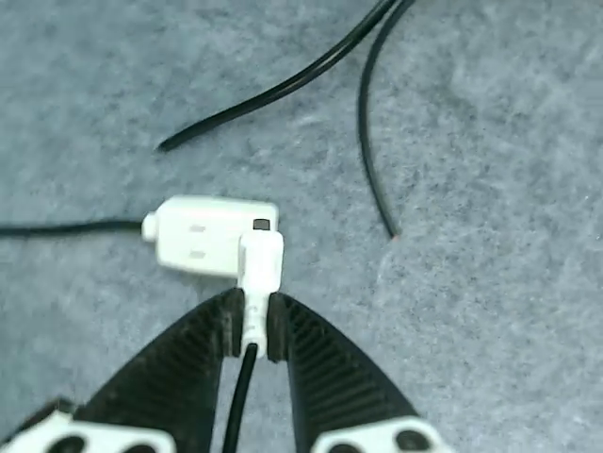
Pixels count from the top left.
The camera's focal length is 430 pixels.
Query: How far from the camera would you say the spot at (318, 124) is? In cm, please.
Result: about 19.5 centimeters
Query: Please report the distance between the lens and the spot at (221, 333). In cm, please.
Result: about 11.1 centimeters
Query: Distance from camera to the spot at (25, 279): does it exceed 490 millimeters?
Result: no
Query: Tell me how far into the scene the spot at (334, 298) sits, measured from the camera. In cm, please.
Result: about 22.3 centimeters
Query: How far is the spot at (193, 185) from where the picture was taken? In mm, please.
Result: about 210 millimeters
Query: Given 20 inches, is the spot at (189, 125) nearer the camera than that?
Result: yes
